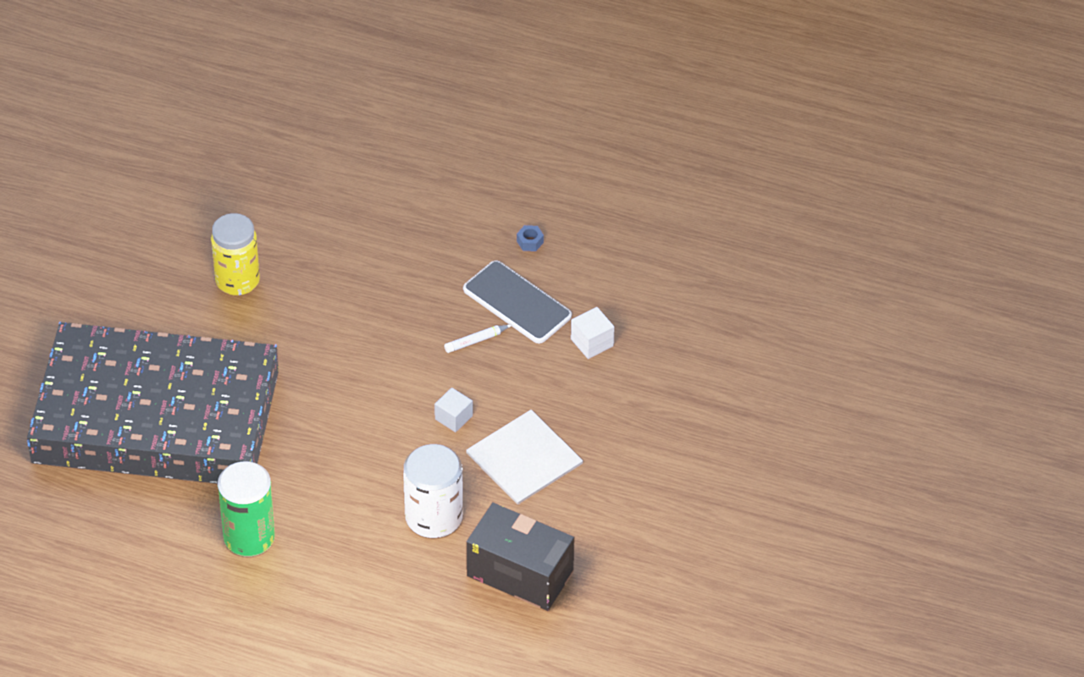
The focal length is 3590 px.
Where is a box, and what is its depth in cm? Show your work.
Pixel: (520, 556)
Opposite edges: (470, 535), (569, 577)
Span in the image = sqrt((569 - 470)^2 + (577 - 535)^2) = 108 px
True span ≈ 13.9 cm
Depth = focal length * true span / span in the image = 3590 * 13.9 / 108 = 462.0 cm
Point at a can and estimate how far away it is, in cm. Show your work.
Pixel: (246, 509)
Opposite edges: (221, 511), (271, 507)
Span in the image = sqrt((271 - 221)^2 + (511 - 507)^2) = 50 px
True span ≈ 6.4 cm
Depth = focal length * true span / span in the image = 3590 * 6.4 / 50 = 459.5 cm
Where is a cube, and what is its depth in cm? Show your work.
Pixel: (592, 332)
Opposite edges: (582, 314), (601, 351)
Span in the image = sqrt((601 - 582)^2 + (351 - 314)^2) = 42 px
True span ≈ 5.6 cm
Depth = focal length * true span / span in the image = 3590 * 5.6 / 42 = 478.7 cm
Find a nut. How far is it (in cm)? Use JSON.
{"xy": [531, 243], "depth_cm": 493.5}
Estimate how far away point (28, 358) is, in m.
4.820
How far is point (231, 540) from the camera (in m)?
4.593
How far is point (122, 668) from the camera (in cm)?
450.3
